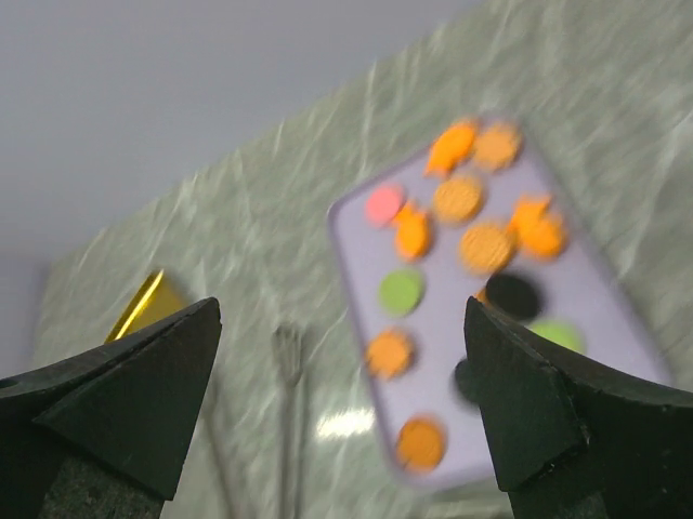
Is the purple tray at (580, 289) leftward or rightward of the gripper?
right
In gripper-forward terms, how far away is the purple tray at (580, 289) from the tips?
11.2 centimeters
